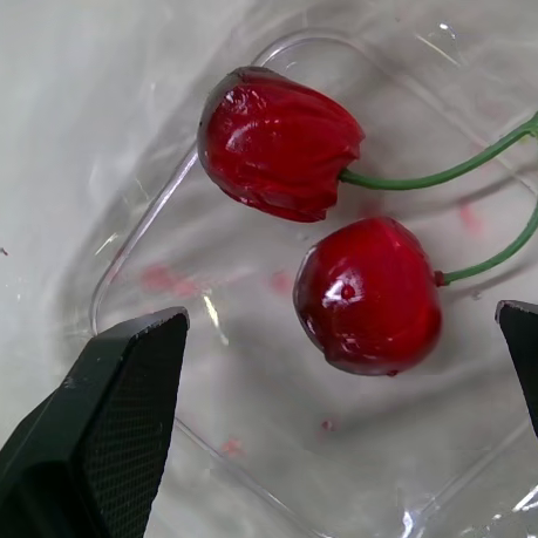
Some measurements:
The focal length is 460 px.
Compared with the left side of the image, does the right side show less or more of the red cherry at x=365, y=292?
more

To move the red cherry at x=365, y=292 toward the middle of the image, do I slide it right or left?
left

